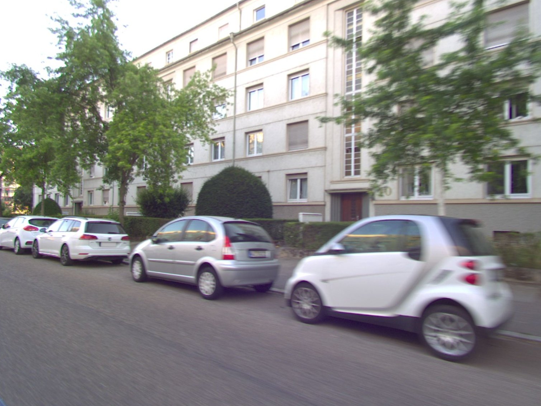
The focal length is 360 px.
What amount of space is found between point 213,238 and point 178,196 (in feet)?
56.4

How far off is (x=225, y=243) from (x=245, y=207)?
10237 mm

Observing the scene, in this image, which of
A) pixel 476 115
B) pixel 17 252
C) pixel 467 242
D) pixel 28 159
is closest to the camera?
pixel 467 242

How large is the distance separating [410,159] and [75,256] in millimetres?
9788

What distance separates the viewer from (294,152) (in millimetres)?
21317

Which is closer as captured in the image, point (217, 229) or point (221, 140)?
point (217, 229)

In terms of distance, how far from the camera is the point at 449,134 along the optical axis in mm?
7930

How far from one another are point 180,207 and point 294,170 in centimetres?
771

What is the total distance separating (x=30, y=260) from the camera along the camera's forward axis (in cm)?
1146

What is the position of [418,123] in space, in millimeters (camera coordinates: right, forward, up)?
(3932, 9659, 2054)

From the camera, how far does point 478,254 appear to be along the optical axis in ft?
12.5

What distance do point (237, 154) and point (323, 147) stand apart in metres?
6.93

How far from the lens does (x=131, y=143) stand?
14.6 meters

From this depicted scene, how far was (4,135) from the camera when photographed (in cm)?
2547

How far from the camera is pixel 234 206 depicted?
53.4 ft

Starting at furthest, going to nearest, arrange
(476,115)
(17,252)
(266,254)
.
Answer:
1. (17,252)
2. (476,115)
3. (266,254)

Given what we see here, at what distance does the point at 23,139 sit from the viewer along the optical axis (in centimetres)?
2614

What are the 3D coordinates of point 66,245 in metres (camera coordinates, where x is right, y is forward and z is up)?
(-5.90, 10.11, -1.19)

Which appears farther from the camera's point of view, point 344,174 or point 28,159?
point 28,159

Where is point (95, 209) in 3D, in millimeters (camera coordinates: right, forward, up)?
(-19027, 38121, -705)

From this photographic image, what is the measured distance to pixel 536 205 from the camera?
45.9 feet

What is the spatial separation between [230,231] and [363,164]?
13.7 metres

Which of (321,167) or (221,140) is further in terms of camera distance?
(221,140)
